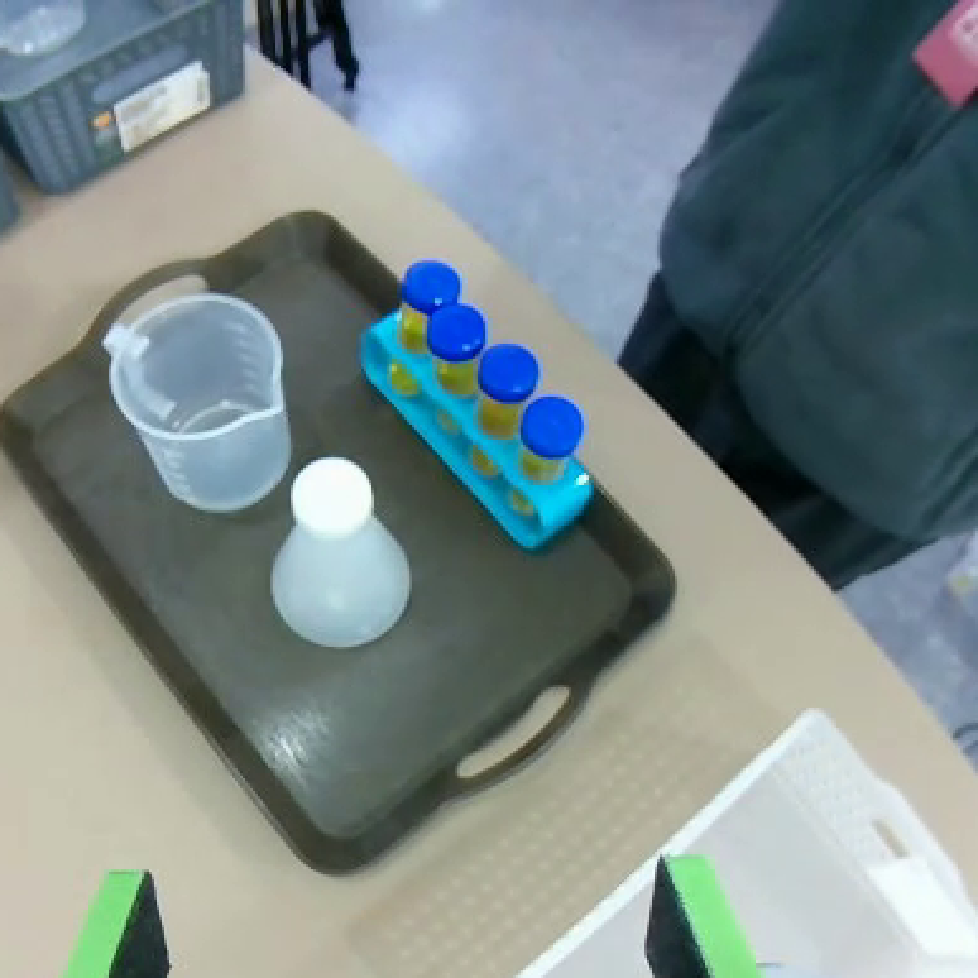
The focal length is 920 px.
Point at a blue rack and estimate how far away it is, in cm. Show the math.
Location: (557, 504)
Opposite edges: (371, 326), (569, 524)
Size in the image = sqrt((569 - 371)^2 + (524 - 326)^2) = 280 px
True size ≈ 17.8 cm
Depth = focal length * true size / size in the image = 920 * 17.8 / 280 = 58.5 cm
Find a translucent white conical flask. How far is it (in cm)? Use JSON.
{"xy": [337, 587], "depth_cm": 50.3}
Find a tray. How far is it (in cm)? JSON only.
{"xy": [350, 746], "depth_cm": 54.1}
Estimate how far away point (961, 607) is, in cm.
151.1
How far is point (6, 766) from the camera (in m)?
0.538
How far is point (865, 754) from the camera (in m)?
0.548
